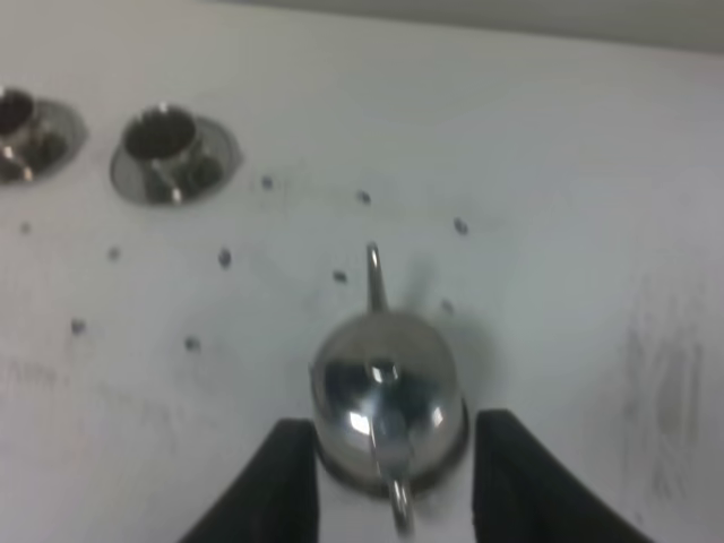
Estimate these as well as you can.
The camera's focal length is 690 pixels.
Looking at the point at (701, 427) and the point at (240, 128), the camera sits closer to the point at (701, 427).
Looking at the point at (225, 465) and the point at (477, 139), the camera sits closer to the point at (225, 465).
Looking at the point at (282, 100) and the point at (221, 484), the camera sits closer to the point at (221, 484).
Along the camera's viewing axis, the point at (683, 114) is 53 centimetres out.
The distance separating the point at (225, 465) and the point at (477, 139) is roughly 30 centimetres.
